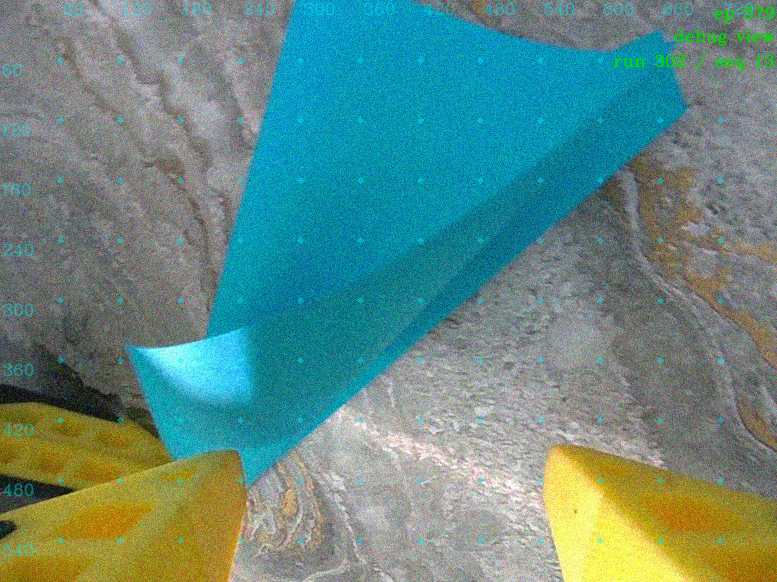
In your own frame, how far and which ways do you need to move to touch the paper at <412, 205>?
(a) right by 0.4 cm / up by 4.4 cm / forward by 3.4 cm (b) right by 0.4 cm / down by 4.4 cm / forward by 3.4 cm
a
